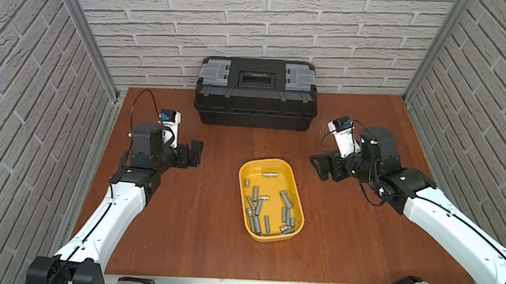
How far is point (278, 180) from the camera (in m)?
0.988
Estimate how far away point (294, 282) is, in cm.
81.8
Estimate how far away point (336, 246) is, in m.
0.867
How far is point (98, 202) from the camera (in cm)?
94.6
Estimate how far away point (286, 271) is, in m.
0.822
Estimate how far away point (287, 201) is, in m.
0.934
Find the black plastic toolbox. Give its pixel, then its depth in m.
(236, 92), 1.006 m
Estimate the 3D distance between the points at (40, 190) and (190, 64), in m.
0.625
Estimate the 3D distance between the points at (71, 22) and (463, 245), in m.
1.141
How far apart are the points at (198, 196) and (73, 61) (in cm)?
58.9
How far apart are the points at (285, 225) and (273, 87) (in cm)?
43.1
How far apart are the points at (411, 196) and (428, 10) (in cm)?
73.0
